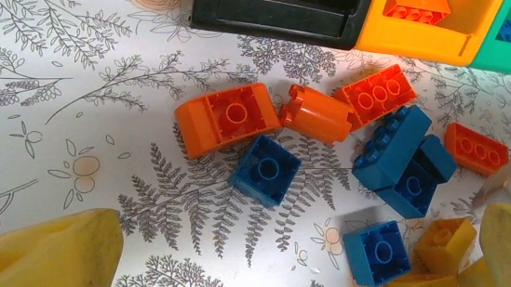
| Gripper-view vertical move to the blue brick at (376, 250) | down |
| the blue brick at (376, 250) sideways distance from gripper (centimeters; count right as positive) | 4.9 |
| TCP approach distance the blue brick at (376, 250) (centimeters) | 8.9 |
